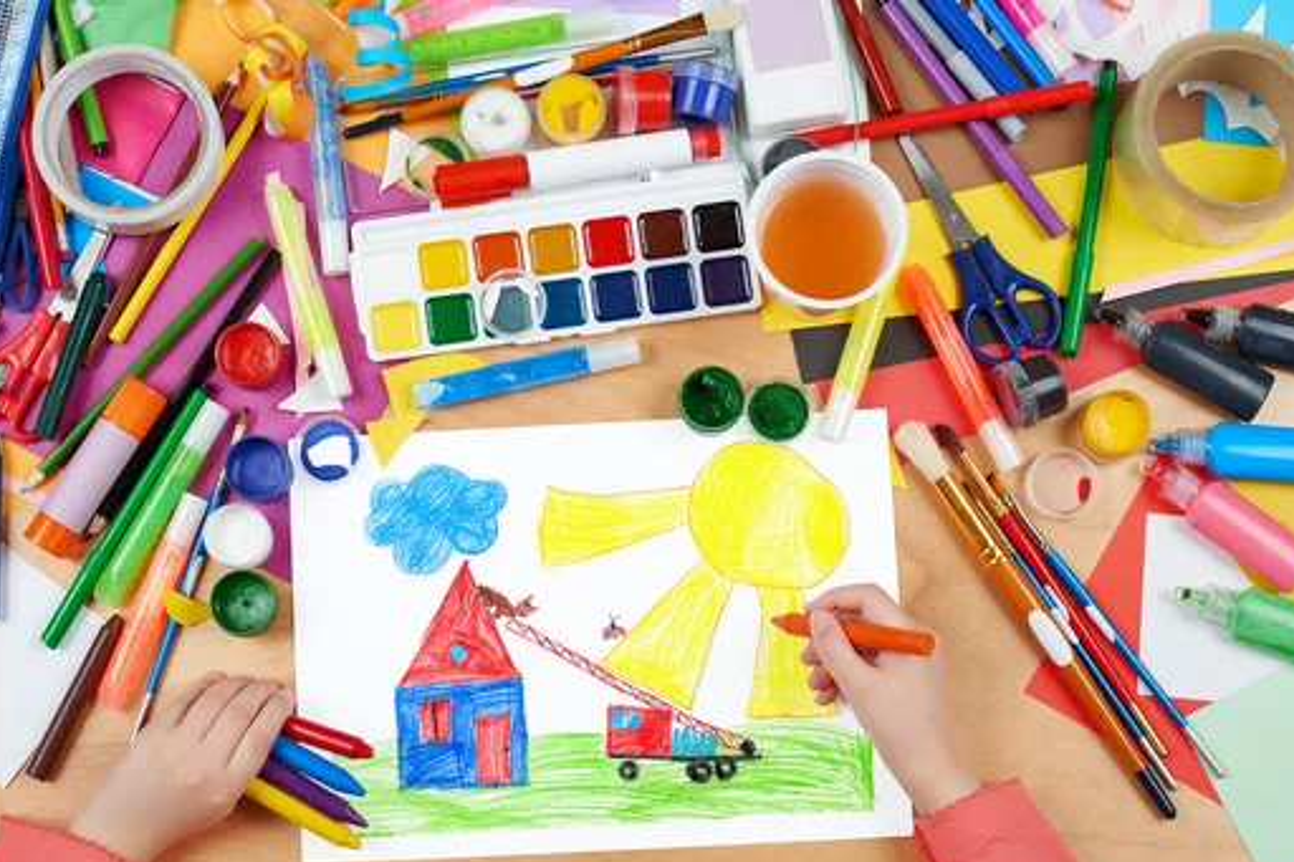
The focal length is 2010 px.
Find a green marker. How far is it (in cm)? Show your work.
Pixel: (1090, 213)
Endpoints: (1070, 357), (1110, 61)
Apparent size = √((1110 - 1070)² + (357 - 61)²) = 299 px
True size ≈ 14.8 cm
Depth = focal length · true size / apparent size = 2010 · 14.8 / 299 = 99.5 cm
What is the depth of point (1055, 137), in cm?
101.7
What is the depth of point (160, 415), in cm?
99.5
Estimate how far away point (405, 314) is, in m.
1.002
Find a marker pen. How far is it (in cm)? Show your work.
Pixel: (577, 165)
Endpoints: (435, 188), (721, 140)
Apparent size = √((721 - 435)² + (188 - 140)²) = 290 px
True size ≈ 14.3 cm
Depth = focal length · true size / apparent size = 2010 · 14.3 / 290 = 99.1 cm
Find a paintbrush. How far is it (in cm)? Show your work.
Pixel: (1024, 605)
Endpoints: (903, 428), (1171, 817)
Apparent size = √((1171 - 903)² + (817 - 428)²) = 472 px
True size ≈ 23.2 cm
Depth = focal length · true size / apparent size = 2010 · 23.2 / 472 = 98.8 cm
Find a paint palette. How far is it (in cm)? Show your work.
Pixel: (562, 254)
Endpoints: (355, 294), (744, 233)
Apparent size = √((744 - 355)² + (294 - 233)²) = 394 px
True size ≈ 19.6 cm
Depth = focal length · true size / apparent size = 2010 · 19.6 / 394 = 100.0 cm
